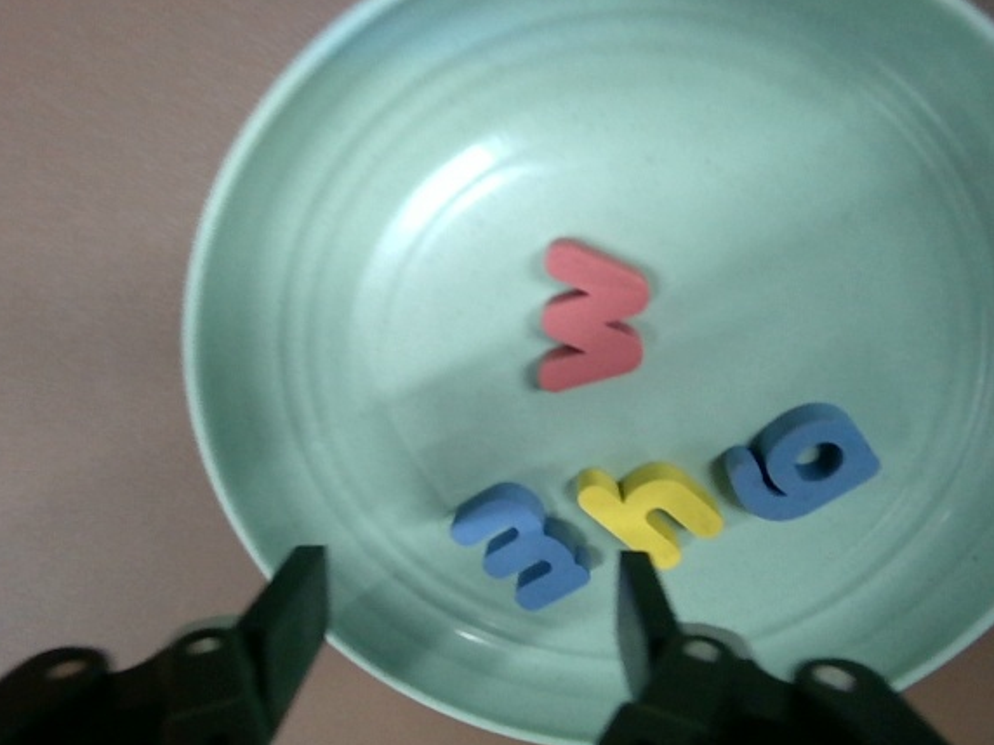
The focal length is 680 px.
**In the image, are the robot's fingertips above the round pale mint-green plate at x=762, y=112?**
No.

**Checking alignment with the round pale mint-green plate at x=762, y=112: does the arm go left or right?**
Confirmed: right.

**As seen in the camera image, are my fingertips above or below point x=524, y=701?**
In the camera image, the fingertips are above point x=524, y=701.

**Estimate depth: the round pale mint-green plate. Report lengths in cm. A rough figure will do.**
About 14 centimetres.

